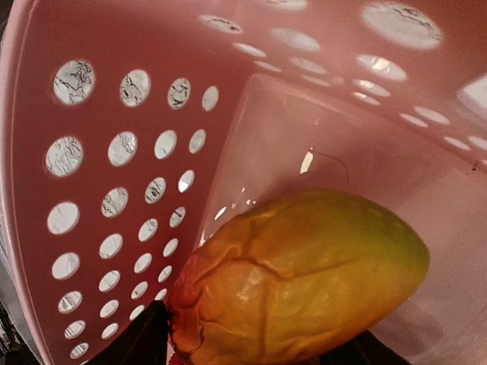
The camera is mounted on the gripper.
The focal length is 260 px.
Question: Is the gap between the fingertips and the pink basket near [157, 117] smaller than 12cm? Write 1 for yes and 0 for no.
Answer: 1

